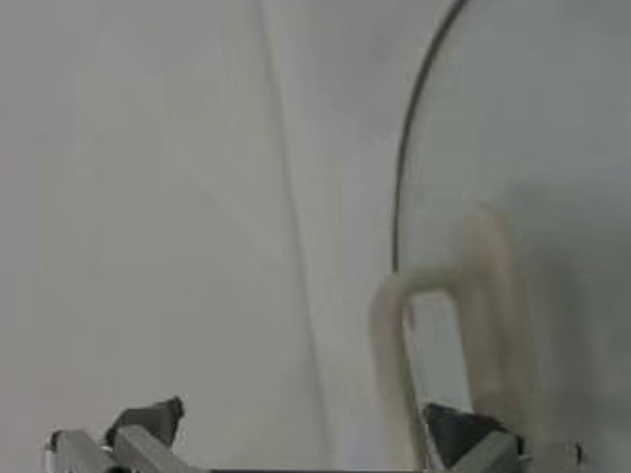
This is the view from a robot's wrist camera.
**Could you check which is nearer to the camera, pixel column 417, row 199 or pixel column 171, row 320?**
pixel column 417, row 199

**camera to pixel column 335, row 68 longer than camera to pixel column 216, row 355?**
no

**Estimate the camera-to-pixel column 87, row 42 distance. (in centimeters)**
53.2 centimetres

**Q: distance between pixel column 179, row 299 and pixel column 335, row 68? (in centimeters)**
25.2 centimetres

